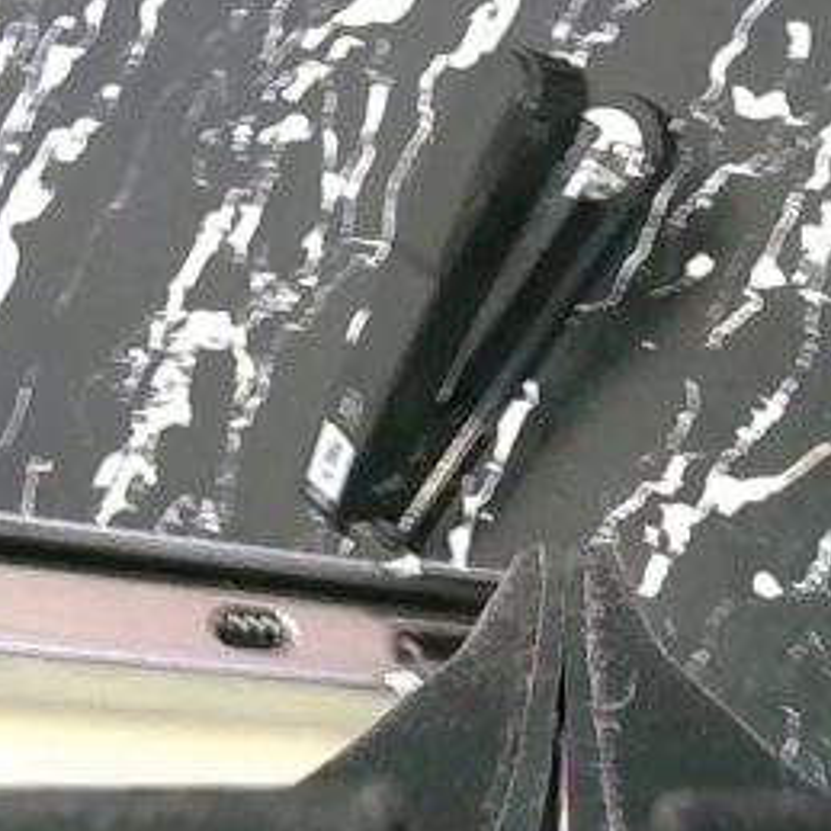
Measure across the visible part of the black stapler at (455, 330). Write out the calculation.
Physical size ≈ 14.4 cm
Edge pixels: (359, 524), (583, 76)
Apparent size = √((583 - 359)² + (524 - 76)²) = 501 px
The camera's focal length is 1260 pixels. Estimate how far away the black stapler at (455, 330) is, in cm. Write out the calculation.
Depth = focal length · physical size / apparent size = 1260 · 14.4 / 501 = 36.2 cm
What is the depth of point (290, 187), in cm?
44.7
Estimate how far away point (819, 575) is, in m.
0.315
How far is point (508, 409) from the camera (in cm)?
37.7
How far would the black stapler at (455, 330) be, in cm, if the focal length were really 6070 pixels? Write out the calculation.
Depth = focal length · physical size / apparent size = 6070 · 14.4 / 501 = 174.5 cm
